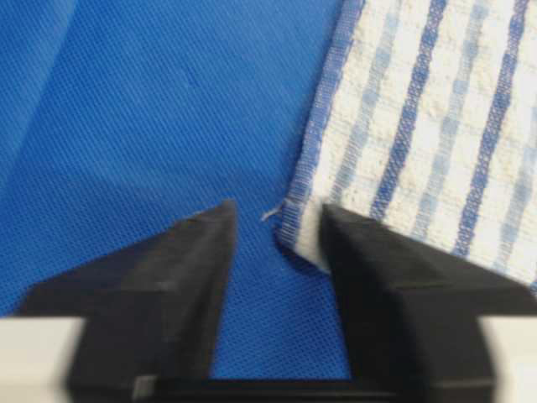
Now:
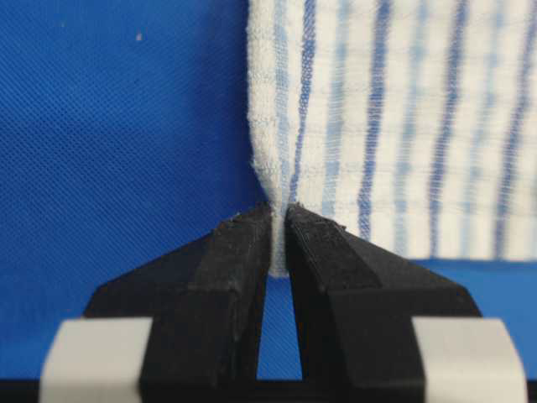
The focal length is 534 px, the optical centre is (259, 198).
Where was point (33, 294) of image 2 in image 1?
out of view
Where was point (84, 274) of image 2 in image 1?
out of view
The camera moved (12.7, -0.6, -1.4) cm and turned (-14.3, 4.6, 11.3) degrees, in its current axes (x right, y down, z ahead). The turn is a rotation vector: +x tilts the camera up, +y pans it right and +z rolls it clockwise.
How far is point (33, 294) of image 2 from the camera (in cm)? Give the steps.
Same point in image 1: out of view, so can't triangulate
Depth by eye ≈ 18.4 cm
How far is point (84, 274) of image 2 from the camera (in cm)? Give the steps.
Same point in image 1: out of view, so can't triangulate
Depth by eye ≈ 18.4 cm
